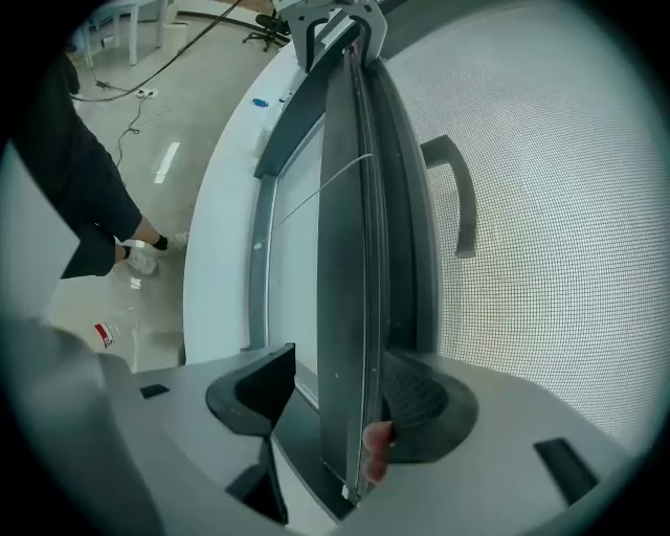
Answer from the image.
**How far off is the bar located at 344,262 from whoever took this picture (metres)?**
approx. 0.129 metres

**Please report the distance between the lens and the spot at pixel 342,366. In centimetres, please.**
approx. 12.5 centimetres

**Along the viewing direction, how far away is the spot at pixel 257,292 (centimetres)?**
approx. 65.7 centimetres

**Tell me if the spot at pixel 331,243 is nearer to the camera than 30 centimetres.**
yes

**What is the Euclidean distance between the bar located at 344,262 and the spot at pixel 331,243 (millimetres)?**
approx. 26 millimetres

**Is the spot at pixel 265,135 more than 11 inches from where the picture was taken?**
yes

